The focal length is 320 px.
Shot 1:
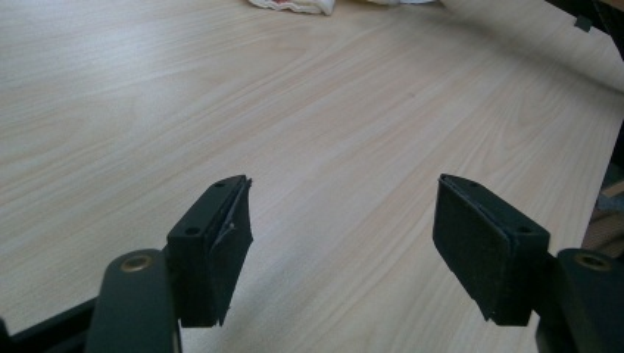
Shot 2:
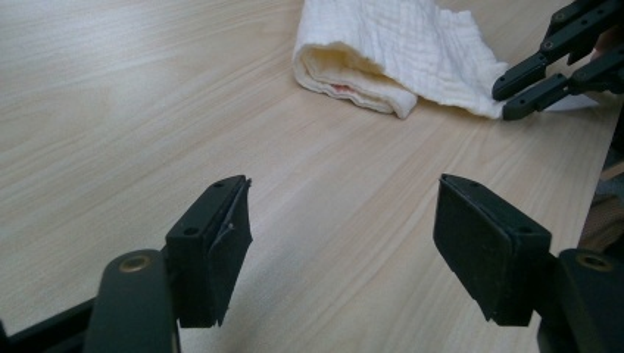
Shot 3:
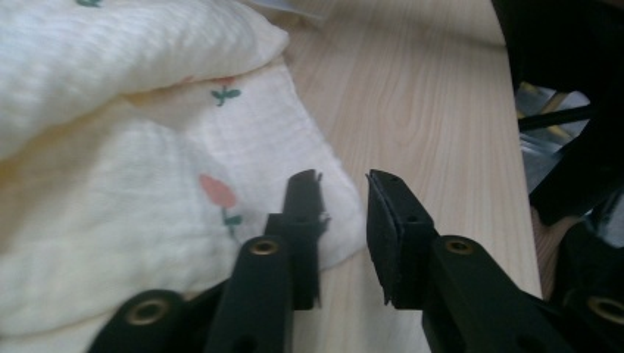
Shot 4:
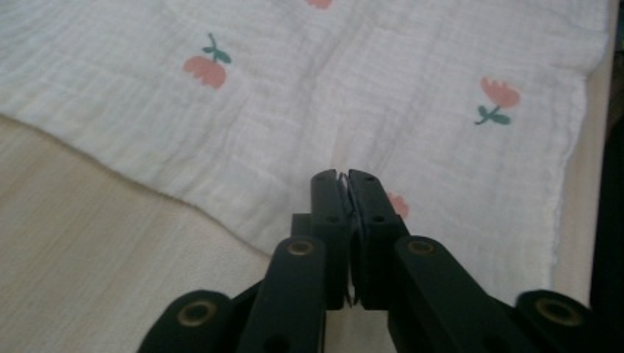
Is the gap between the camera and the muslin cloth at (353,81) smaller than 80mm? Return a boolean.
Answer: false
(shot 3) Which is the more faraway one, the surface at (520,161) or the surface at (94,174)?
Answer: surface at (520,161)
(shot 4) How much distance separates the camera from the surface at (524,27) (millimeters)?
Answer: 170
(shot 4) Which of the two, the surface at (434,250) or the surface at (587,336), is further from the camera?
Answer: surface at (434,250)
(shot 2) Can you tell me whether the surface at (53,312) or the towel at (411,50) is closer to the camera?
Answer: surface at (53,312)
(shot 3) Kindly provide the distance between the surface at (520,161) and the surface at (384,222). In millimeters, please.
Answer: 144
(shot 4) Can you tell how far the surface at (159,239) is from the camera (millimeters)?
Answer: 108
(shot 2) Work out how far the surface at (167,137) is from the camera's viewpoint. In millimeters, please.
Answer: 172
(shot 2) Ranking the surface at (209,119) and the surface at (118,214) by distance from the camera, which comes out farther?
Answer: surface at (209,119)
